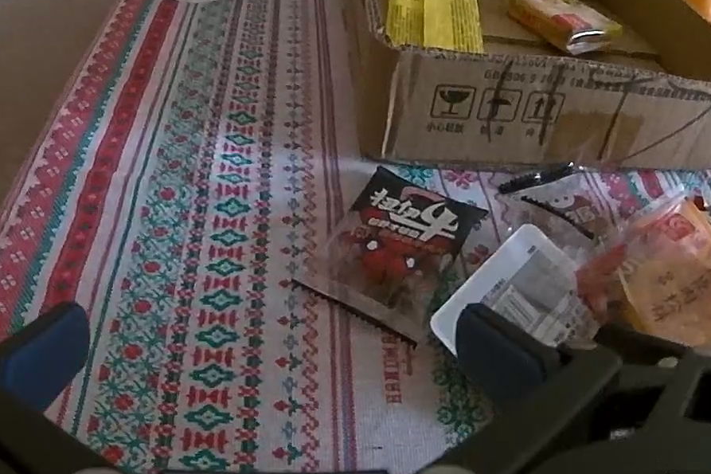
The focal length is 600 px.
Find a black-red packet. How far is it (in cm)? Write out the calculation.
Position in the image: (388, 253)
Edges: (340, 222), (443, 273)
Apparent size = sqrt((443 - 340)^2 + (273 - 222)^2) = 115 px
Actual size ≈ 4.9 cm
Distance = focal length * actual size / apparent size = 600 * 4.9 / 115 = 25.6 cm
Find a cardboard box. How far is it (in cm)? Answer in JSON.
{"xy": [675, 99], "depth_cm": 26.5}
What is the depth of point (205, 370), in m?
0.214
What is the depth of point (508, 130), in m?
0.285
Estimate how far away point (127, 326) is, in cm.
22.7
